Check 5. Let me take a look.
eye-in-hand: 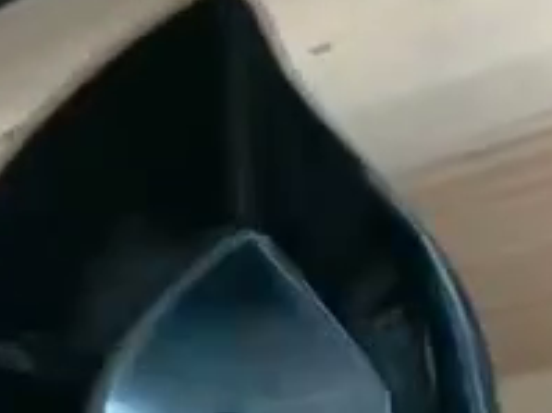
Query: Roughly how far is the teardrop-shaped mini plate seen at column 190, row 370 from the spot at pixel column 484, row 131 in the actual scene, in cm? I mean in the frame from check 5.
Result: Approximately 5.7 centimeters.
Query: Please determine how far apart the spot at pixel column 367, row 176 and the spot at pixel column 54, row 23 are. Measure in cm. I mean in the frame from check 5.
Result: Approximately 10.2 centimeters.
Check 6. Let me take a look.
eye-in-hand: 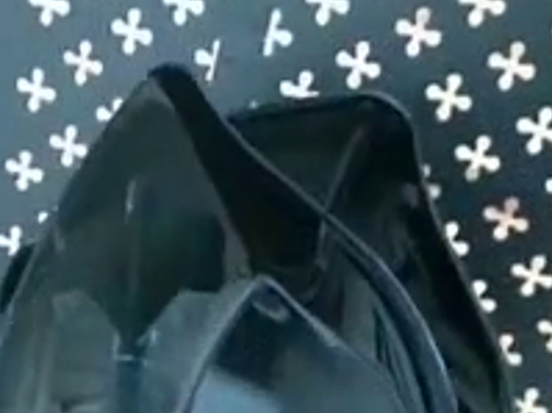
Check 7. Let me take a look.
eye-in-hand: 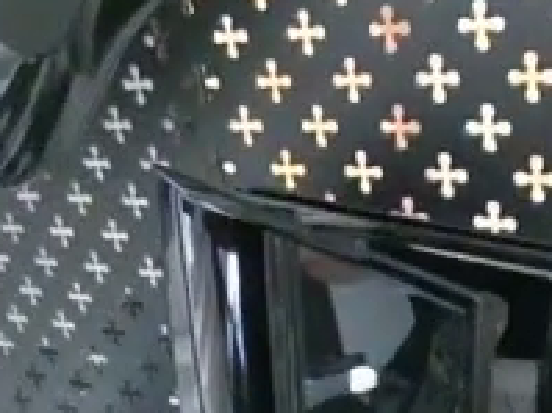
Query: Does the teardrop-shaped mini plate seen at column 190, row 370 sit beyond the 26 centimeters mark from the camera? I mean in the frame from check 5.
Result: Nope.
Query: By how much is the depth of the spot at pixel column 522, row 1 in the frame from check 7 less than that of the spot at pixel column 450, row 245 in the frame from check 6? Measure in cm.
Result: 2.2 centimeters.
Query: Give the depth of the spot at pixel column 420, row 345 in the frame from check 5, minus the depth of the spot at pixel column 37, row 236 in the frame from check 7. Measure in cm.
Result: -10.6 centimeters.
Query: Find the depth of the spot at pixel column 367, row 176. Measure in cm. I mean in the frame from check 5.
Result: Approximately 11.8 centimeters.
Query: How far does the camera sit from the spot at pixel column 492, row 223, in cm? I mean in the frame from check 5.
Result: Approximately 12.1 centimeters.
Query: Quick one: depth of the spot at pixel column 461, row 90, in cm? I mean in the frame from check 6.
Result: Approximately 14.7 centimeters.
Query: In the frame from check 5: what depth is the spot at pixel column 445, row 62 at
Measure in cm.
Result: Approximately 13.3 centimeters.
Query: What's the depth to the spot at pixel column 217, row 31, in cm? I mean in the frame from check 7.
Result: Approximately 16.7 centimeters.
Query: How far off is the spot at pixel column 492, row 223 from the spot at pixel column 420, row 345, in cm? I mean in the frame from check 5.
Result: Approximately 2.2 centimeters.
